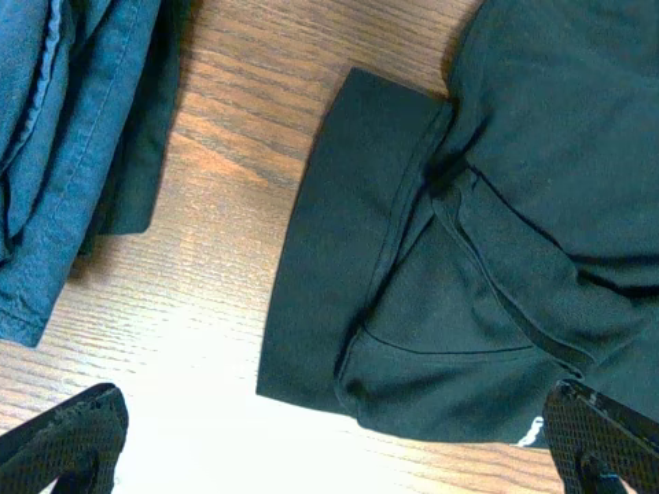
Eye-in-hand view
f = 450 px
For this photo, is the surface at (234, 199) or the surface at (7, 240) closer to the camera?
surface at (7, 240)
Which is closer to where the photo was taken from, the surface at (287, 432) or the surface at (63, 163)?
surface at (63, 163)
How far is the surface at (35, 395) from where the picture was taken (inches)? Digits only.
10.1
Roughly how far is the surface at (7, 240) from the surface at (287, 432) in the actual scene (inches)? Digits only.
7.2
Judging from the image, how far is the surface at (35, 395) from the surface at (297, 279) (inches)? Digits only.
6.4
